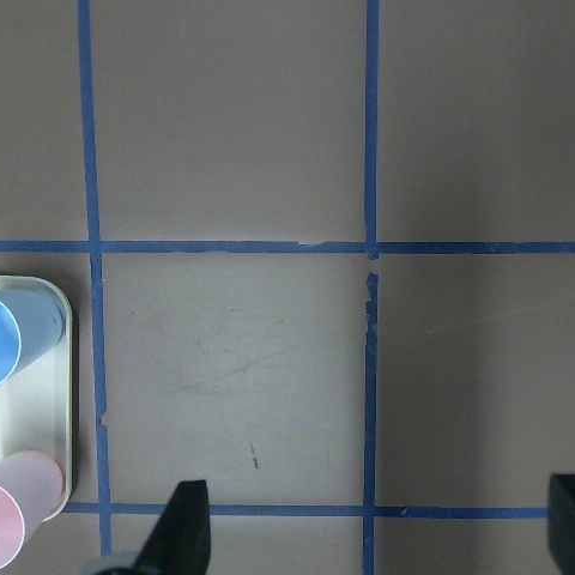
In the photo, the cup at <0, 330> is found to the left of the gripper.
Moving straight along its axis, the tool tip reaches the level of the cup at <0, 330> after 0.301 m.
